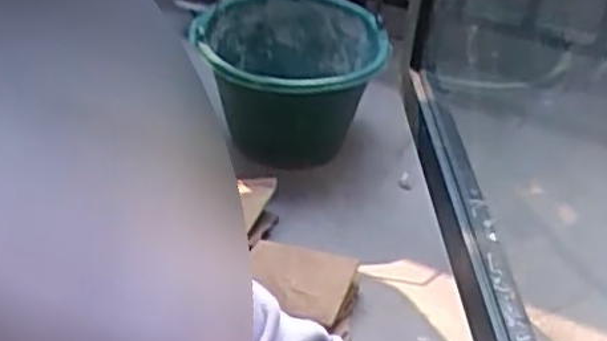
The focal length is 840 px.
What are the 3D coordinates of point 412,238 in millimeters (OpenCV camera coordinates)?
(139, 86, 1061)

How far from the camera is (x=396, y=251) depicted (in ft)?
3.522

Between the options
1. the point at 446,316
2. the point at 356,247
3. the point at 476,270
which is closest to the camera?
the point at 476,270

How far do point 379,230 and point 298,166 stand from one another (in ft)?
0.453

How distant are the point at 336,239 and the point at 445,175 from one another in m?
0.333

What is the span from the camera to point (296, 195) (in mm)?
1123

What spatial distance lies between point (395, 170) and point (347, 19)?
21.6 cm

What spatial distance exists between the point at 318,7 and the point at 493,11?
244 millimetres

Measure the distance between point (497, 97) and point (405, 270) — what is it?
29.1cm

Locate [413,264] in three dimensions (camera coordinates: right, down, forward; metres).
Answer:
(0.136, 0.116, 1.025)

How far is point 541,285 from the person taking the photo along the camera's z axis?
1.062 m

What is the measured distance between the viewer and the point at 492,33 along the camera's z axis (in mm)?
1249

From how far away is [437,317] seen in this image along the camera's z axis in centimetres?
97.8

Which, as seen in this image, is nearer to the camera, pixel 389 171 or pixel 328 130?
pixel 328 130

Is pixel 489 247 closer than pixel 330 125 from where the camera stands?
Yes

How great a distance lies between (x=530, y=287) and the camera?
106.8 centimetres

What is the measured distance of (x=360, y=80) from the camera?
3.421 ft

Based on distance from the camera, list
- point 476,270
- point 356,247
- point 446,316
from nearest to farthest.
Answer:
1. point 476,270
2. point 446,316
3. point 356,247

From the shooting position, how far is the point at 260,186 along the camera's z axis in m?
1.041

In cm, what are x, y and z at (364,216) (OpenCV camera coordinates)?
(7.9, 6.0, 107.3)

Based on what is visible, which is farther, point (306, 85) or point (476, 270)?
point (306, 85)

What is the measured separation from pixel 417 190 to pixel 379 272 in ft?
0.583

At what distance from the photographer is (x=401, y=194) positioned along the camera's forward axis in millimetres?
1150
